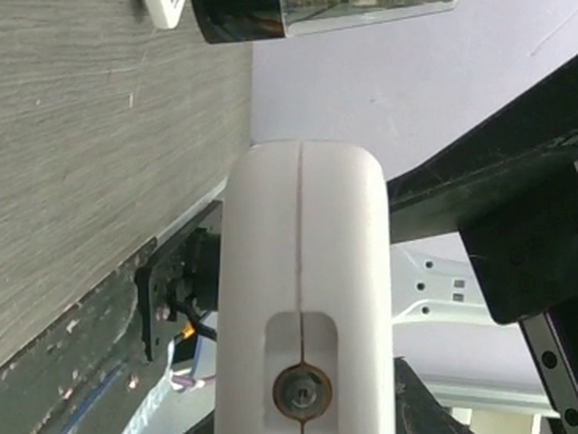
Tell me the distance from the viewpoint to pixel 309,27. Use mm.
561 mm

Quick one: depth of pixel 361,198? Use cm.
7.3 cm

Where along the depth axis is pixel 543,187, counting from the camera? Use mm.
204 mm

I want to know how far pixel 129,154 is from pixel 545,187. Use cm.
29.0 cm

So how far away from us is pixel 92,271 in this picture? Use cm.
39.2 cm

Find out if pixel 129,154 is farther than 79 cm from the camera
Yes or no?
no

